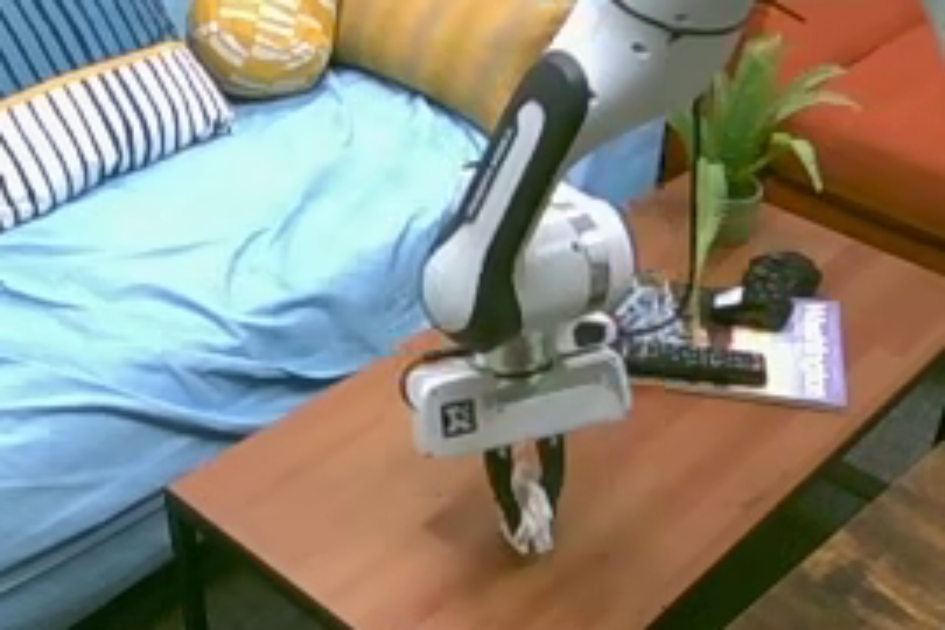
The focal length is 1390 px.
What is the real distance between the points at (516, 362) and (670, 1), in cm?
37.8
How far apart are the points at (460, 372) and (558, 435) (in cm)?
11.2
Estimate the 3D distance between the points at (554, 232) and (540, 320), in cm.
7.0
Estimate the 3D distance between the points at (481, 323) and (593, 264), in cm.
10.7
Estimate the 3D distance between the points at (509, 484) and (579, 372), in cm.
11.8
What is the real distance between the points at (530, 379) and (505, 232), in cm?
22.8
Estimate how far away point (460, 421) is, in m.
1.21
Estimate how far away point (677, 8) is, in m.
0.91
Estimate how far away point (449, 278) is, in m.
1.05
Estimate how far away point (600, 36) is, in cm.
94.5
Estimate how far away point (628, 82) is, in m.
0.94
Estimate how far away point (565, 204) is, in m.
1.11
